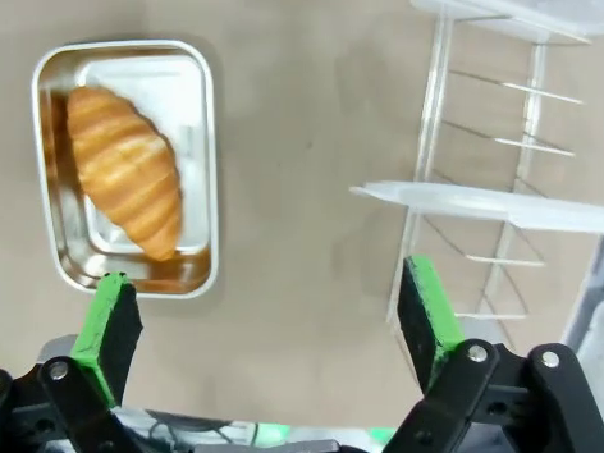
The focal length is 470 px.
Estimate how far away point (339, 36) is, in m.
0.34
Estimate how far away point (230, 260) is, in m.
0.39
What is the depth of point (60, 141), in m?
0.33
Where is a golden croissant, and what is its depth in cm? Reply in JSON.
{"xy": [124, 159], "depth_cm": 32.1}
